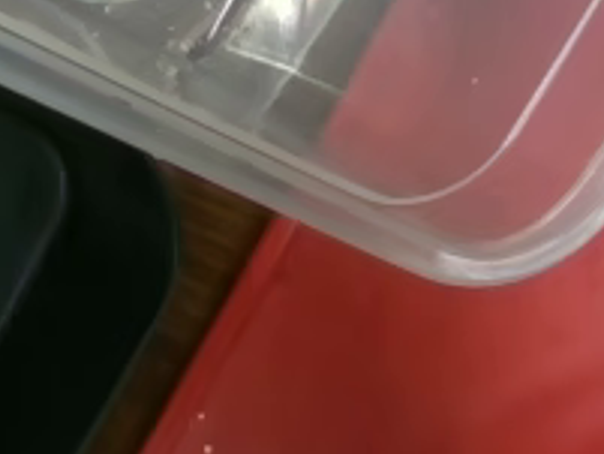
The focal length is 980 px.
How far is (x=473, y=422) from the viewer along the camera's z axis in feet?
0.88

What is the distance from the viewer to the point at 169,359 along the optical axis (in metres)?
0.22

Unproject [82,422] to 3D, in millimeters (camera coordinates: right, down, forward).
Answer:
(-43, 39, 188)

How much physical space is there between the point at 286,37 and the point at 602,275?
0.371ft

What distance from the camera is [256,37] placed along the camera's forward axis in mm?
202

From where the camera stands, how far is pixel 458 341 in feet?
0.84

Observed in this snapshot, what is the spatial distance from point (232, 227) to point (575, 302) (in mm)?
99

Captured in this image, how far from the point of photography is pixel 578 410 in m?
0.28

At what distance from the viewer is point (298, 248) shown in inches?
8.95

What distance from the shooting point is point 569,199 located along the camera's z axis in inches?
4.69

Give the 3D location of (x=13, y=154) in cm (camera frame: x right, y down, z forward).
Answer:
(-5.8, -1.5, 19.0)

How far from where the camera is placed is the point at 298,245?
227 mm

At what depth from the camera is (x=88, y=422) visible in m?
0.19

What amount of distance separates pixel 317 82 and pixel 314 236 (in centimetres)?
3.7

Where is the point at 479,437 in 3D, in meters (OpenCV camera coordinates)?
(0.044, 0.055, 0.270)
